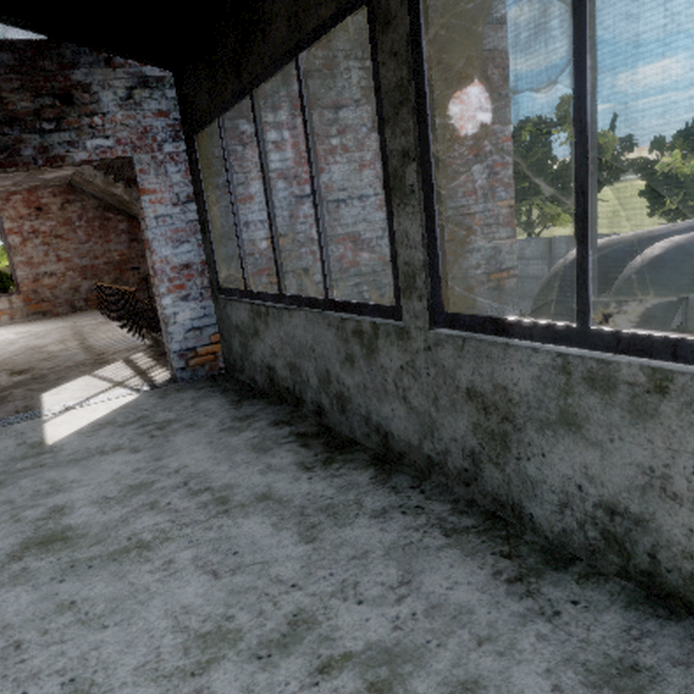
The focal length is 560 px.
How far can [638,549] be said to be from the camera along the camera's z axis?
6.68 feet

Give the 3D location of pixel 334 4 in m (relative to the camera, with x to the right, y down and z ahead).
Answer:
(-0.08, -1.65, 2.83)

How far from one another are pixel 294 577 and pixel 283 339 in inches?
89.1

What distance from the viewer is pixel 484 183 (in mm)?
7221

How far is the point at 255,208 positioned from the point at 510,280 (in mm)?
3596

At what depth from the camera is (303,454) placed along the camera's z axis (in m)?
3.47

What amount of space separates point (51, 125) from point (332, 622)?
4.71 metres

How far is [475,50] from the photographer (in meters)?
6.89

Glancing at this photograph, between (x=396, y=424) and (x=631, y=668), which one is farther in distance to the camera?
(x=396, y=424)

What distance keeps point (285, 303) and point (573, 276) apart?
3.65m

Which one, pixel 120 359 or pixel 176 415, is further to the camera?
pixel 120 359

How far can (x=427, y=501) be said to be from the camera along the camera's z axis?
9.08 ft

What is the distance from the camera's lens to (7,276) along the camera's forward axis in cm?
2962

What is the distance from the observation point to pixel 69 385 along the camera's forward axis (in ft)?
19.6

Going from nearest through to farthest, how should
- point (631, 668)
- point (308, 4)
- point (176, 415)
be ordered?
point (631, 668) → point (308, 4) → point (176, 415)

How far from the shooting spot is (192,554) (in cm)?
246

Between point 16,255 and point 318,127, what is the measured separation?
1082cm

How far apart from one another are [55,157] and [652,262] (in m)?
5.55

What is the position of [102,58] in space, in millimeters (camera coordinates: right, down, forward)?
(-2175, -2546, 4829)

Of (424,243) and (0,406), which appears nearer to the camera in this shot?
(424,243)

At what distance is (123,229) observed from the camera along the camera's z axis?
47.7 feet

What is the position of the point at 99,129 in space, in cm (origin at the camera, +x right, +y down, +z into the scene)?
(-224, -196, 488)

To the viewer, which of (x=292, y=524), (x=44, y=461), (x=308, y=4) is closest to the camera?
(x=292, y=524)
